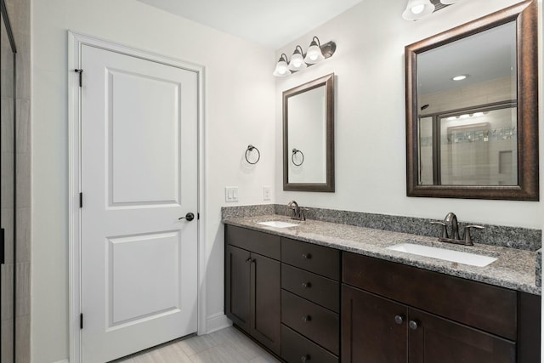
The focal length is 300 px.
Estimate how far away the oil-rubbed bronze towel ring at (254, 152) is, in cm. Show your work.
Endpoints: (251, 144), (251, 165)
Real size ~ 17.7 cm
Size in pixels = 165 - 144 = 21 px
Depth = focal length * real size / size in pixels = 300 * 17.7 / 21 = 252.9 cm
